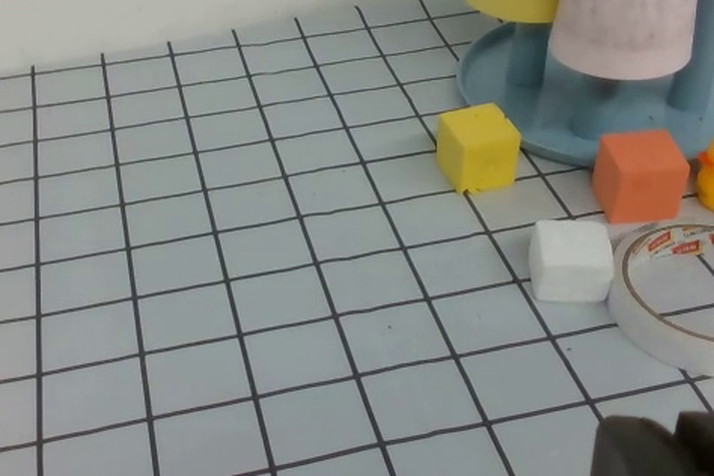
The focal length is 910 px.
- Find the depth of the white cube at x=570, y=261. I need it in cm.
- 43.6 cm
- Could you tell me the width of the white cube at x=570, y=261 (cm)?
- 3.8 cm
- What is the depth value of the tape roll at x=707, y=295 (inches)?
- 17.9 in
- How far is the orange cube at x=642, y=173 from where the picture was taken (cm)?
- 47.5 cm
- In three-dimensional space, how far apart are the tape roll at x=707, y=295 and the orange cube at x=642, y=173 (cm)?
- 6.9 cm
